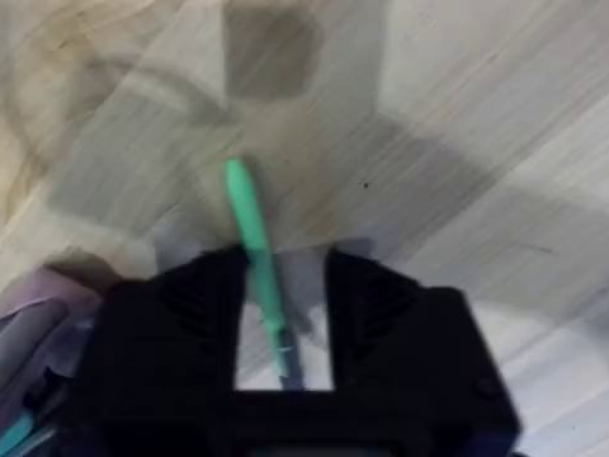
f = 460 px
viewer distance to the pen seen at (256, 274) (inches): 8.0
lens-to-pixel (364, 147) distance (inches): 7.3
real distance the pen seen at (256, 274) to pixel (546, 47) (inches): 5.6
